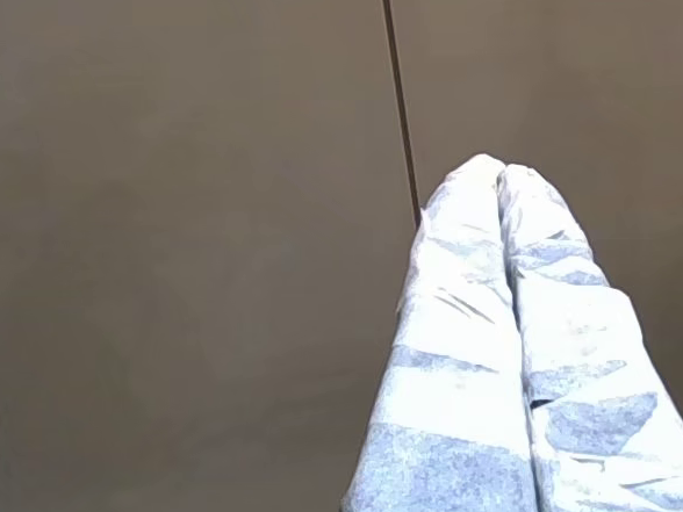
What's the camera depth reading for the spot at (187, 480) (cm)?
87.4 cm
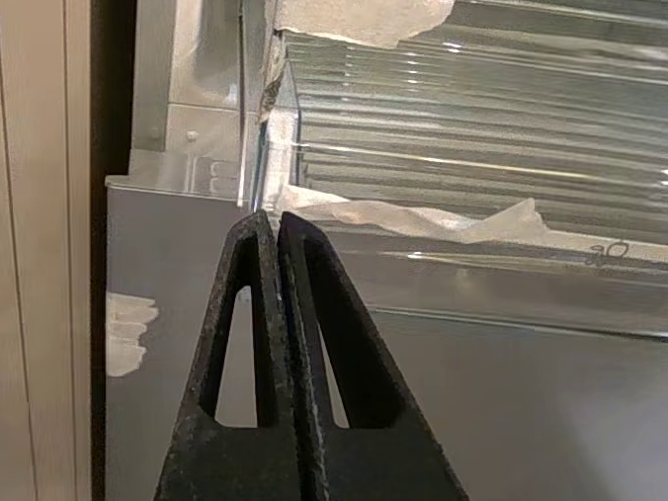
What's the camera depth reading for the spot at (609, 319) (cm)?
57.5 cm
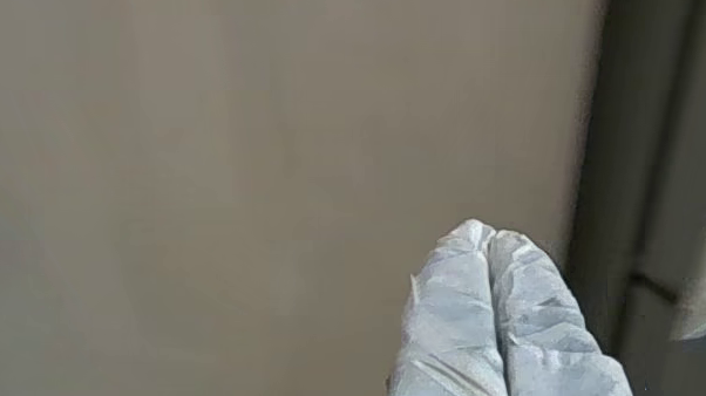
What's the camera depth reading for the matte beige panel seen at (80, 277) (cm)?
32.6 cm
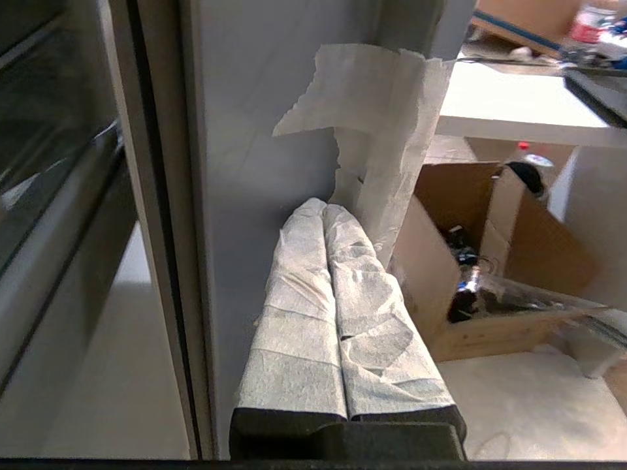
What's the camera depth reading for the spot at (44, 448) (cm)?
34.0 cm
